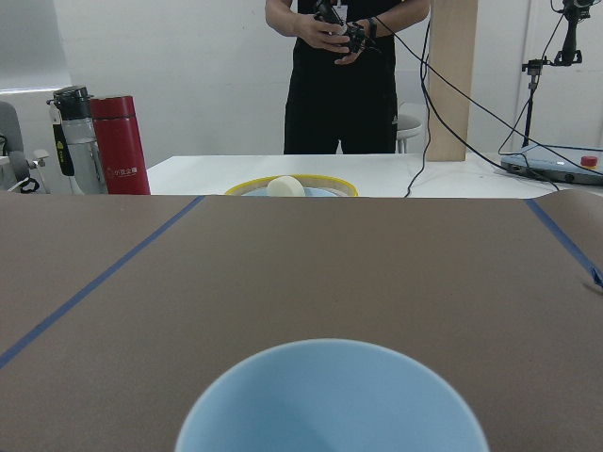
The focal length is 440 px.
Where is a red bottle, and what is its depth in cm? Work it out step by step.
Position in the image: (114, 115)
Opposite edges: (99, 149), (140, 142)
Size in the image = √((140 - 99)² + (149 - 142)²) = 42 px
True size ≈ 6.2 cm
Distance = focal length × true size / size in the image = 440 × 6.2 / 42 = 65.0 cm
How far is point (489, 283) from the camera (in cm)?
33.9
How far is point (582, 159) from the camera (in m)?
0.867
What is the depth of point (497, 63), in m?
2.206
